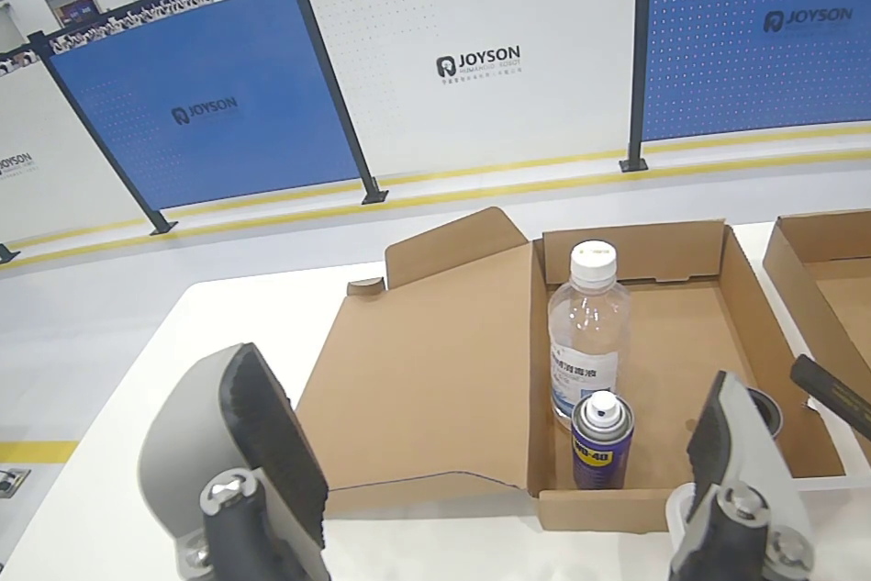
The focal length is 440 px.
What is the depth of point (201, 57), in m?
2.078
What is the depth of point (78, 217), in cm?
281.7
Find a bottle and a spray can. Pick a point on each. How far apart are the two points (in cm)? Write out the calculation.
Bottle: at (591, 308), depth: about 30.4 cm
Spray can: at (603, 419), depth: about 29.6 cm
Gap across the image: about 7.6 cm
Depth gap = 30.4 - 29.6 = 0.8 cm
Distance = sqrt(gap across the image^2 + depth gap^2) = sqrt(7.6^2 + 0.8^2) = 7.6 cm
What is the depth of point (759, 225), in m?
0.573
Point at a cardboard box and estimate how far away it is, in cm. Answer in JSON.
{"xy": [423, 399], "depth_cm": 41.5}
